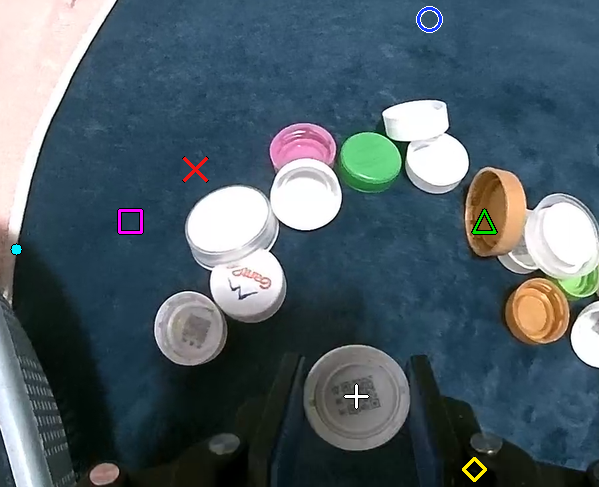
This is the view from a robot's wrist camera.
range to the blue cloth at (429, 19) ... 23cm.
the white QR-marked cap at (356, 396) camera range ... 11cm.
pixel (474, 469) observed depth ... 7cm.
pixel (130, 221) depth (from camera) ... 19cm.
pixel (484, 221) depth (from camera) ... 18cm.
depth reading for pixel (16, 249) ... 19cm.
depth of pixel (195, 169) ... 20cm.
